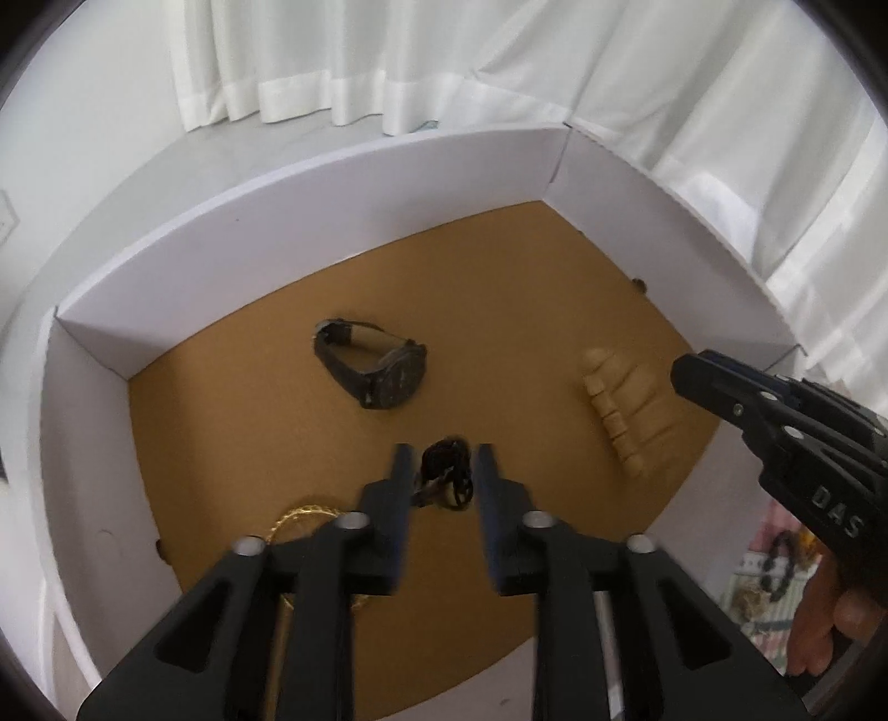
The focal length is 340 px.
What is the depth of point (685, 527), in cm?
14.2
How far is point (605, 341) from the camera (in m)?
0.244
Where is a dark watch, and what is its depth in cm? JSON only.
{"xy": [383, 386], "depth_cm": 17.8}
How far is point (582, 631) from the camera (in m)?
0.043
